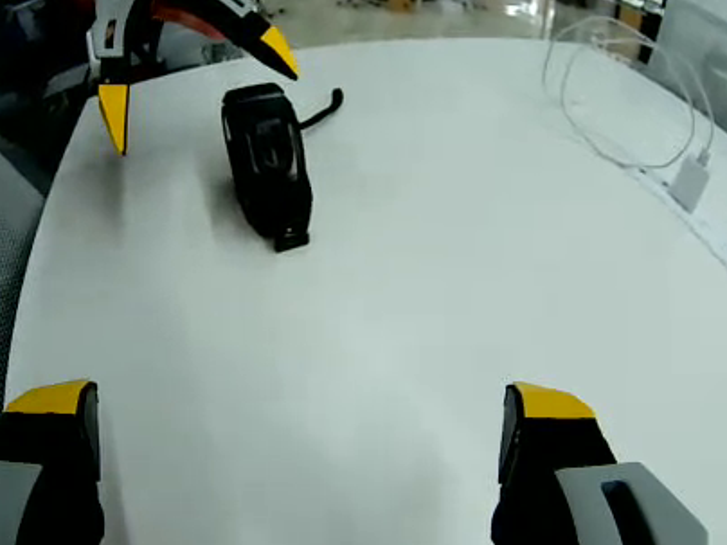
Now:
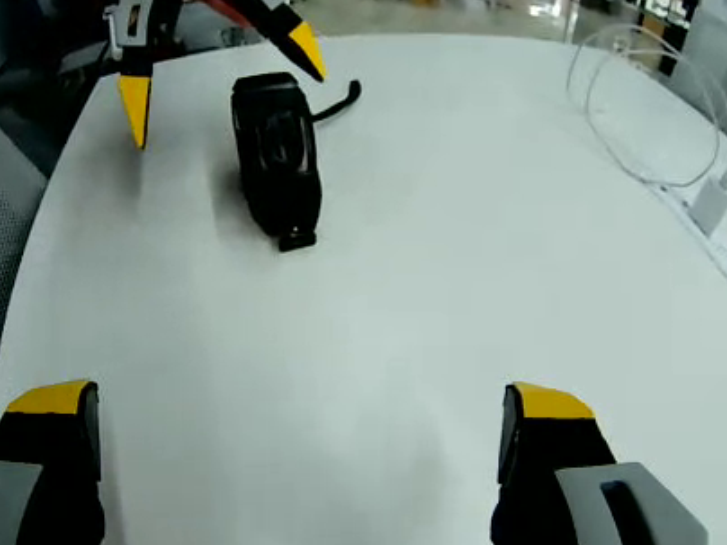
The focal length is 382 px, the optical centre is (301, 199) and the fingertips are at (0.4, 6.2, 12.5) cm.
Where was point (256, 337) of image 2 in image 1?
[256, 333]
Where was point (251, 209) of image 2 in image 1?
[244, 212]
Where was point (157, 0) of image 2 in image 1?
[132, 16]
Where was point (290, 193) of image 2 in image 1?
[282, 195]
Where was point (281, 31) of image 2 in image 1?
[252, 36]
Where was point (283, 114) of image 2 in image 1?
[272, 121]
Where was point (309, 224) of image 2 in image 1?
[302, 224]
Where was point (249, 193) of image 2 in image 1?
[242, 197]
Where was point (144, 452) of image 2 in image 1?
[145, 453]
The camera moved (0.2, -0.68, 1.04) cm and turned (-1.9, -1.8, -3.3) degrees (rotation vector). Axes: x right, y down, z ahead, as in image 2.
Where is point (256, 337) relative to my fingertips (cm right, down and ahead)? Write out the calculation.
Same point in image 1: (256, 333)
Lens distortion: small
Corrected for the turn = (256, 333) rotated by (1.9, 1.8, 3.3) degrees = (261, 316)
Shift in y = 316 - 337 = -21 px
Pixels from centre = 316 - 199 = 117 px
Depth = (focal length · move down - pixels from centre · move ahead) / shift = (382 · (-0.68) - 117 · 1.04) / (-21) = (-259.76 - 121.68) / (-21) = -381.44 / (-21) = 18.2 cm
Right of the camera ≈ -2.3 cm
Down from the camera ≈ 6.9 cm
From the fingertips = (right, down, depth) - fingertips = (-2.3, 6.9, 18.2) - (0.4, 6.2, 12.5) = (-2.7, 0.7, 5.7) cm
Between the fingers? no
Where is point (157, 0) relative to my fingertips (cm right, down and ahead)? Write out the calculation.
Same point in image 1: (132, 16)
Lens distortion: too large to triangulate
Depth by eye ≈ 23.7 cm
Right of the camera ≈ -10.5 cm
Down from the camera ≈ -14.5 cm
From the fingertips = (right, down, depth) - fingertips = (-10.5, -14.5, 23.7) - (0.4, 6.2, 12.5) = (-10.9, -20.7, 11.2) cm
Between the fingers? no
